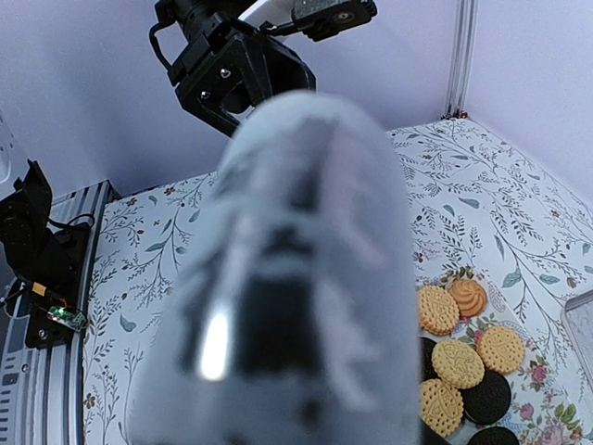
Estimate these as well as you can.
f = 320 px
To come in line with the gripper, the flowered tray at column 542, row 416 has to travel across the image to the left.
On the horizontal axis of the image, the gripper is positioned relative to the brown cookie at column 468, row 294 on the left.
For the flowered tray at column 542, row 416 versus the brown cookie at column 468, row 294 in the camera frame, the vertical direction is down.
